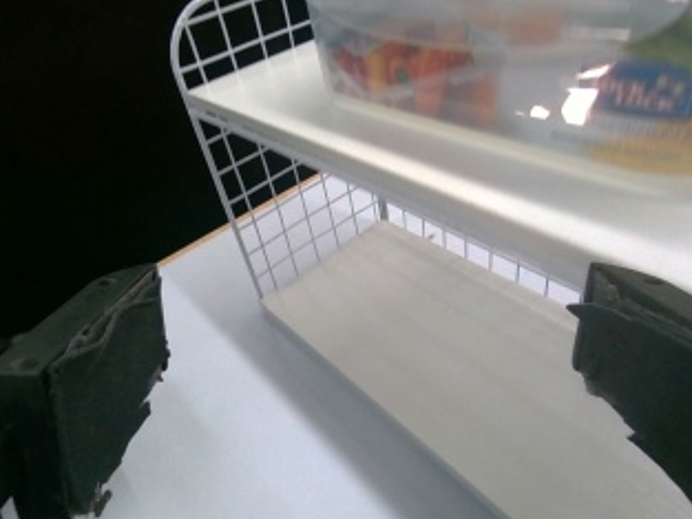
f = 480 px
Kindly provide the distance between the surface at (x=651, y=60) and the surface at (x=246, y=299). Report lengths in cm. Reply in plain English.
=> About 37.7 cm apart.
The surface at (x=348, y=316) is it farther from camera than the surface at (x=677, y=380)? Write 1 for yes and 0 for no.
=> 1
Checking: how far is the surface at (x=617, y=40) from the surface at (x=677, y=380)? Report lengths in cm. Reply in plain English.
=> That's roughly 9.8 cm.
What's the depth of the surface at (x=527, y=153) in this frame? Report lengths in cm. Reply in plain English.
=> Depth: 17.2 cm.
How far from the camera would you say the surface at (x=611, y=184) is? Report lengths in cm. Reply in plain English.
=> Around 15.4 cm.
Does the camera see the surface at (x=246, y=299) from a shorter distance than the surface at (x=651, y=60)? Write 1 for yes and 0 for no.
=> 0
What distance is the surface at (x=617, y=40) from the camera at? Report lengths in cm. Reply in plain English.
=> It's about 12.9 cm away.
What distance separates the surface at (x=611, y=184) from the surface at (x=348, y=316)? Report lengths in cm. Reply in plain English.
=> They're about 25.9 cm apart.
